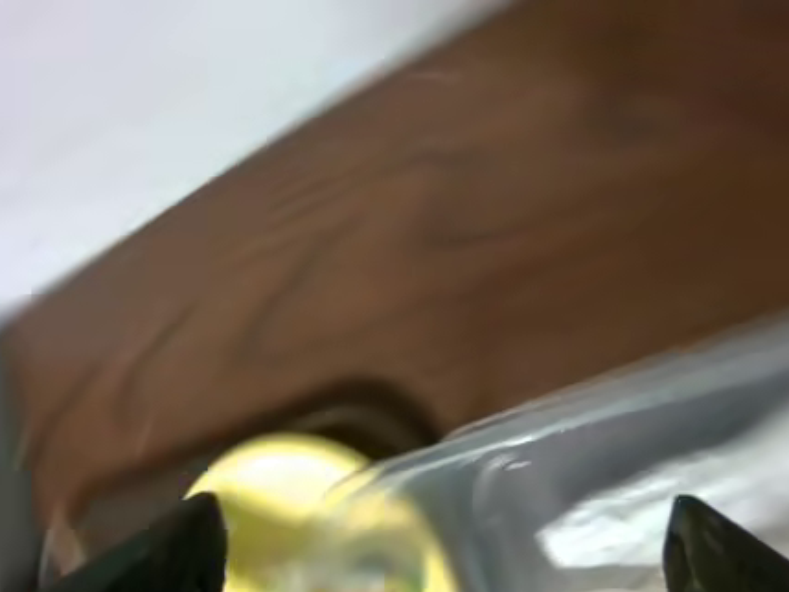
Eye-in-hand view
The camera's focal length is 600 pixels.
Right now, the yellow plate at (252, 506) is 27 centimetres from the gripper tips.
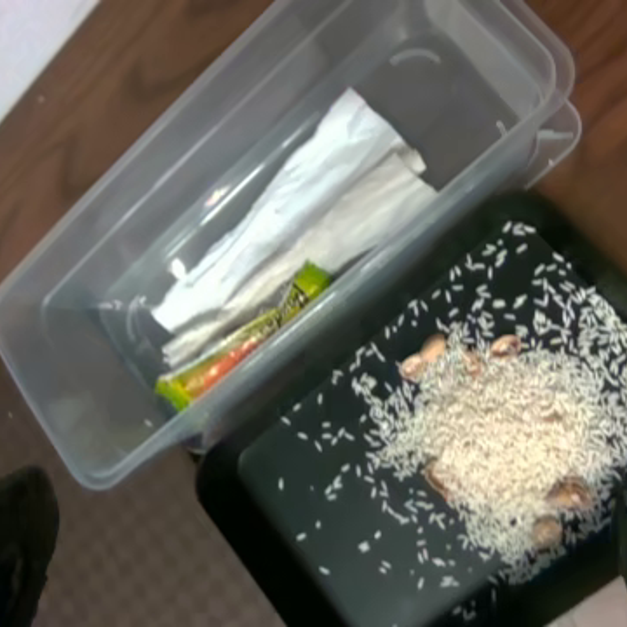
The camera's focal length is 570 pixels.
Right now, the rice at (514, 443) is 26 centimetres from the gripper tips.
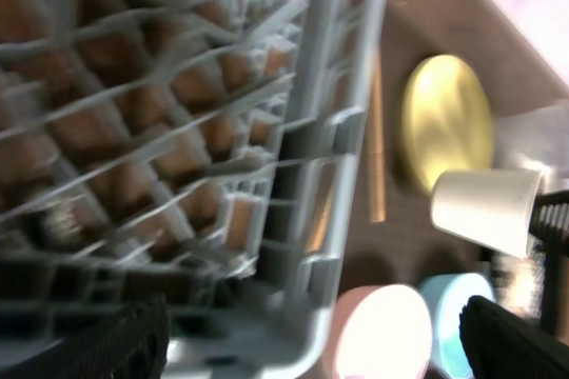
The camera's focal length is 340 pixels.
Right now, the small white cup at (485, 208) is 23 centimetres from the gripper tips.
